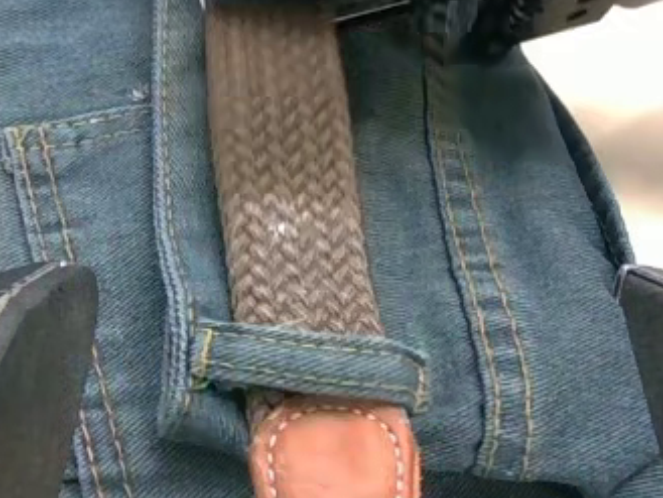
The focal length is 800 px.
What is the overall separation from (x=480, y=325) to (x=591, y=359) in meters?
0.028

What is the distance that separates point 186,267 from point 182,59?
0.062 m

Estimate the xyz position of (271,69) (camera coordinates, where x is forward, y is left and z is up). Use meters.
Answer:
(0.193, 0.015, 0.044)

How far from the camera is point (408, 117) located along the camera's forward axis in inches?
8.67

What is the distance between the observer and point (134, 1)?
0.234 metres

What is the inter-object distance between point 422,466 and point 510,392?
1.08 inches

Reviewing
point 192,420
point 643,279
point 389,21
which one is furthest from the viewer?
point 389,21

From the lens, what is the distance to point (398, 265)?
7.88 inches

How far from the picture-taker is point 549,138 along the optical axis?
0.753 ft

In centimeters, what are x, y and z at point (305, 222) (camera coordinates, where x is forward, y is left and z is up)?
(17.7, 0.6, 0.6)

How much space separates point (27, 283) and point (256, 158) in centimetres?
10.0

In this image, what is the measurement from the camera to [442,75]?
0.227 m

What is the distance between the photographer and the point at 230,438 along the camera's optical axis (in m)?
0.164

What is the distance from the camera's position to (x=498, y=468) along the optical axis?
178 mm

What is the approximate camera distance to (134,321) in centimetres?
18.2

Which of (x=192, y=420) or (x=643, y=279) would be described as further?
(x=192, y=420)

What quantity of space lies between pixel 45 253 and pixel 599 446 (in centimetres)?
13.8

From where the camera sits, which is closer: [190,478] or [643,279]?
[643,279]

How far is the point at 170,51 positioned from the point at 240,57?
2.6 centimetres

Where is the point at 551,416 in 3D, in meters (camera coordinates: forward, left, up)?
(0.184, -0.051, -0.039)

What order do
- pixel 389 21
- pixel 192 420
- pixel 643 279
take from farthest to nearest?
pixel 389 21 > pixel 192 420 > pixel 643 279

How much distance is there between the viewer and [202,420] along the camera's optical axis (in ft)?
0.537
